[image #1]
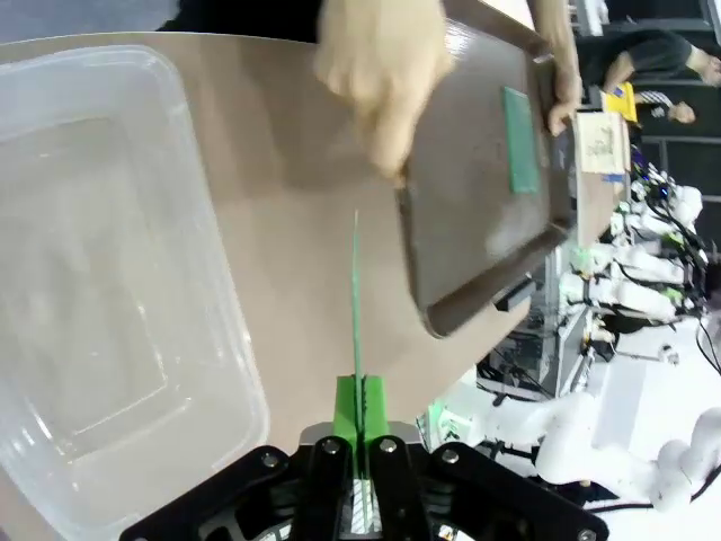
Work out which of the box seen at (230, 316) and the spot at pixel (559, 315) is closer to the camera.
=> Going with the box seen at (230, 316).
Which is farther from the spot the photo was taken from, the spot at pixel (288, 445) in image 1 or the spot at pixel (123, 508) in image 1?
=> The spot at pixel (288, 445) in image 1 is further away.
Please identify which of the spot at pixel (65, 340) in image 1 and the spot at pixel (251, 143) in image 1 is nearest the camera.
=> The spot at pixel (65, 340) in image 1, by the look of it.
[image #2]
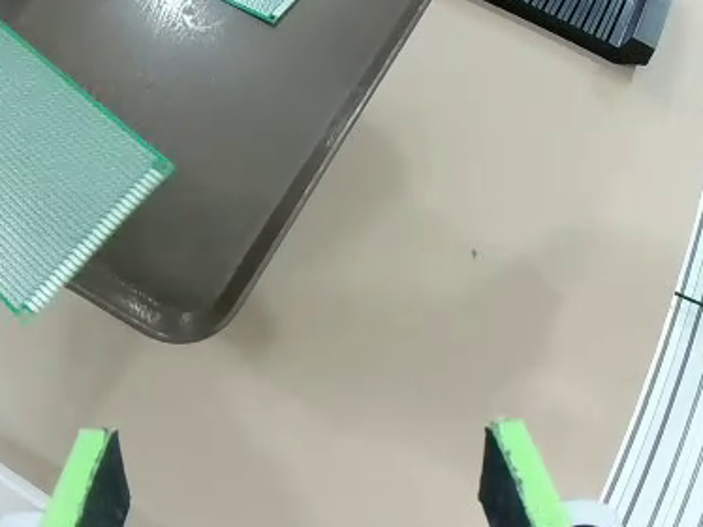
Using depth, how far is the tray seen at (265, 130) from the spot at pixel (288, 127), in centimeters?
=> It comes to 1.4 cm.
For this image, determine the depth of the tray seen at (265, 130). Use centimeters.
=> 39.7 cm, roughly.
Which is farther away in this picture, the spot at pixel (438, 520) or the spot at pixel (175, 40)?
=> The spot at pixel (438, 520) is more distant.
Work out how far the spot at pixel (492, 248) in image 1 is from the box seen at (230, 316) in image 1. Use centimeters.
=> Looks like 31.1 cm.
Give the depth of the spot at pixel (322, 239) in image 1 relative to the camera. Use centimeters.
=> Depth: 48.6 cm.
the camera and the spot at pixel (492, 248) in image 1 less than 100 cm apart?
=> Yes.
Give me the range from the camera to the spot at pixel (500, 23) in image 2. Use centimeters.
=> I'd estimate 70.4 cm.
